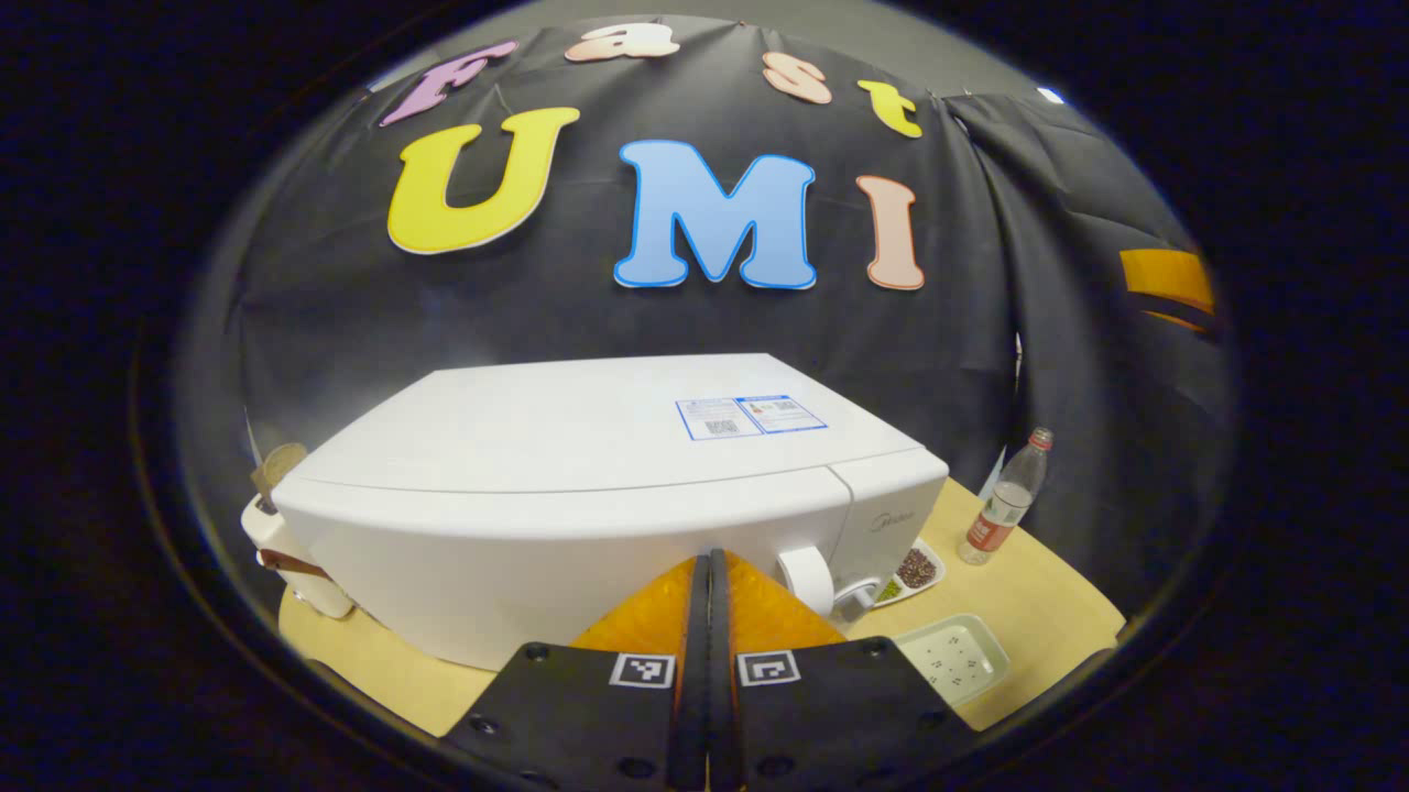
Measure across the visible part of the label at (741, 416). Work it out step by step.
Actual size ~ 8.9 cm
Edge pixels: (682, 420), (810, 413)
Size in pixels = sqrt((810 - 682)**2 + (420 - 413)**2) = 128 px
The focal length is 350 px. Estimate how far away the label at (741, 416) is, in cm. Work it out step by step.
Depth = focal length * actual size / size in pixels = 350 * 8.9 / 128 = 24.3 cm
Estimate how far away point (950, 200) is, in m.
0.579
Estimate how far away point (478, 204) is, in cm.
37.7
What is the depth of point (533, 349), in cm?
48.2
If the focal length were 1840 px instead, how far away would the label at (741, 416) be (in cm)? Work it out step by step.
Depth = focal length * actual size / size in pixels = 1840 * 8.9 / 128 = 127.9 cm
